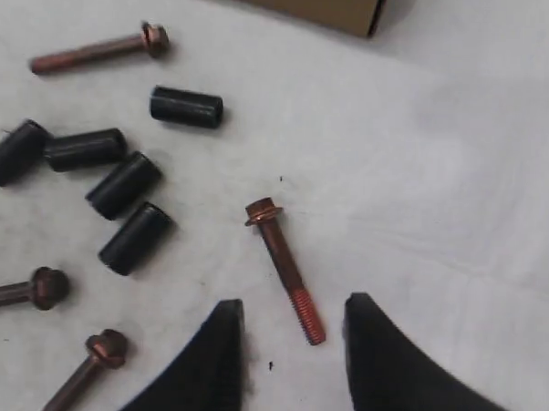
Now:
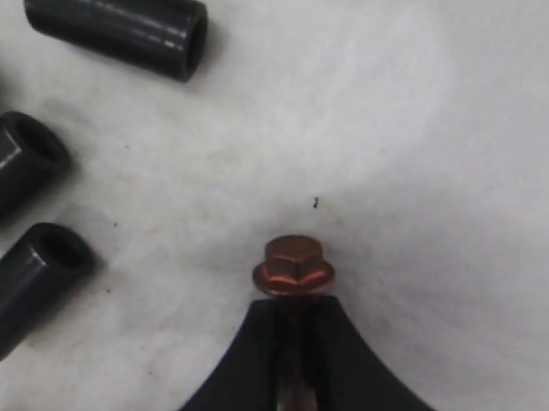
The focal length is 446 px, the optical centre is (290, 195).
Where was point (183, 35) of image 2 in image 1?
[213, 108]
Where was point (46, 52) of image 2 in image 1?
[153, 128]
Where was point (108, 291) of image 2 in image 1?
[179, 240]
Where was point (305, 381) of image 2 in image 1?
[284, 266]
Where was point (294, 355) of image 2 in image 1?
[276, 252]
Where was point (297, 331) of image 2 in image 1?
[276, 238]
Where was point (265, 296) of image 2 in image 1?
[260, 232]
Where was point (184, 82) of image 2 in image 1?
[213, 131]
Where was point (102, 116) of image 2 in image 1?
[177, 152]
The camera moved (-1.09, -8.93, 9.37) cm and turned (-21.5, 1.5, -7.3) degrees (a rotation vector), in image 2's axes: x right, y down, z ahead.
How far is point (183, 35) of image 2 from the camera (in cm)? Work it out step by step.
Same point in image 1: (213, 108)
Lens distortion: small
Without the rotation = (213, 108) rotated by (21.5, -1.5, 7.3) degrees = (212, -103)
Shift in y = -103 − 35 = -138 px
Pixels from centre = -103 − 195 = -298 px
Depth = (focal length × move down − pixels from centre × move ahead) ÷ shift = (446 × (-8.93) − (-298) × 9.37) ÷ (-138) = (-3982.78 − (-2792.26)) ÷ (-138) = -1190.52 ÷ (-138) = 8.6 cm
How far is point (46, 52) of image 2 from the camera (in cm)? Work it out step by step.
Same point in image 1: (153, 128)
Lens distortion: small
Without the rotation = (153, 128) rotated by (21.5, -1.5, 7.3) degrees = (141, -86)
Shift in y = -86 − 52 = -138 px
Pixels from centre = -86 − 195 = -281 px
Depth = (focal length × move down − pixels from centre × move ahead) ÷ shift = (446 × (-8.93) − (-281) × 9.37) ÷ (-138) = (-3982.78 − (-2632.97)) ÷ (-138) = -1349.81 ÷ (-138) = 9.8 cm
